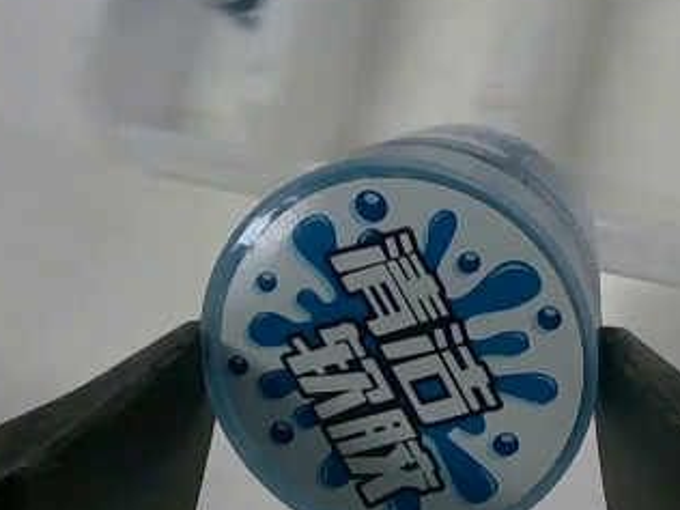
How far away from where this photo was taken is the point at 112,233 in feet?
1.766

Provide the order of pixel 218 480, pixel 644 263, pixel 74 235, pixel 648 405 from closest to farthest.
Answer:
pixel 648 405, pixel 644 263, pixel 218 480, pixel 74 235

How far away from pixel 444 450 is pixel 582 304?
1.24 inches

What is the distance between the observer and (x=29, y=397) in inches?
22.05

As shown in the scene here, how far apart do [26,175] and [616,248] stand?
0.389 meters

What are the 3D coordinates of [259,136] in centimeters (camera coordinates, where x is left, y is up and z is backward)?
(3.9, 5.9, -42.5)

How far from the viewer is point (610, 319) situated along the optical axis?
402 millimetres

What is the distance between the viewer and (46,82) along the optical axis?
0.578m

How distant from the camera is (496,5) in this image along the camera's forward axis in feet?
1.467

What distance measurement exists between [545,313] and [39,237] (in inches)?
19.45

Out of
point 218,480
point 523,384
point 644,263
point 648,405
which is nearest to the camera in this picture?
point 648,405

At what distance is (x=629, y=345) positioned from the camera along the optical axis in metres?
0.127

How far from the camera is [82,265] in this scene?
1.787ft

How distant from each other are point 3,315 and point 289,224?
1.593ft

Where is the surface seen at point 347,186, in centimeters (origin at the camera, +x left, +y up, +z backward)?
(-0.1, 1.0, -12.5)

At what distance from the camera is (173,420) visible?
4.93 inches

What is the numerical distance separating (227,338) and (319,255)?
21mm

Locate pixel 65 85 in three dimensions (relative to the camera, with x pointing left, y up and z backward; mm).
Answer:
(177, 111, -571)

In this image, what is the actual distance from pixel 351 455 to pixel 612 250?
0.875 feet

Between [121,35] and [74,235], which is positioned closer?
[121,35]

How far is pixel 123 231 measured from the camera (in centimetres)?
53.4

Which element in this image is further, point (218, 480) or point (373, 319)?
point (218, 480)

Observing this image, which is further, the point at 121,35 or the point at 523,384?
the point at 121,35
